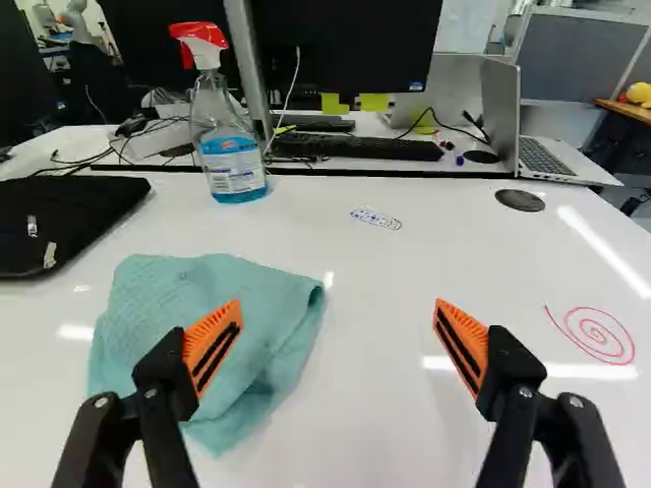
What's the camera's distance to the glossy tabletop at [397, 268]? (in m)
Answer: 0.336 m, roughly.
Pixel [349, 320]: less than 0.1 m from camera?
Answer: No
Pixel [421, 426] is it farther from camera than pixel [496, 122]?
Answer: No
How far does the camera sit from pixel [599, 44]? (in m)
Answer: 1.497 m from the camera.
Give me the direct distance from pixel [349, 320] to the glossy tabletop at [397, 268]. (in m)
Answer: That's roughly 0.111 m.
